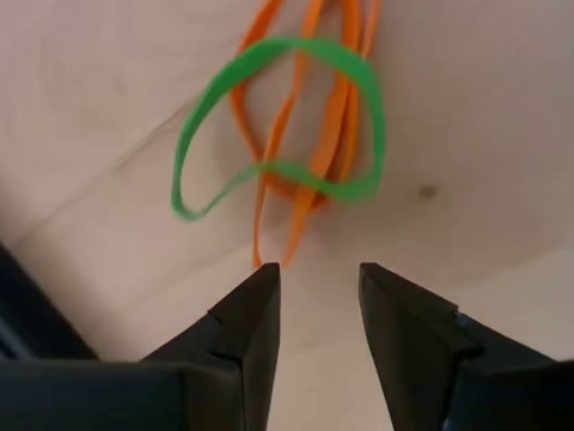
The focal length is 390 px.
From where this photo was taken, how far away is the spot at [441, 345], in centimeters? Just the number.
6.3
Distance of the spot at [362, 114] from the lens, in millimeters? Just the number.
108
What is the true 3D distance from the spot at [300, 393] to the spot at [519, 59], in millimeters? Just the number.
130
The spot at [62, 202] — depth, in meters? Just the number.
0.140
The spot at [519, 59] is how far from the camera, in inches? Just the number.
3.8
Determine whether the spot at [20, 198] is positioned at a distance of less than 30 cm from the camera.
yep
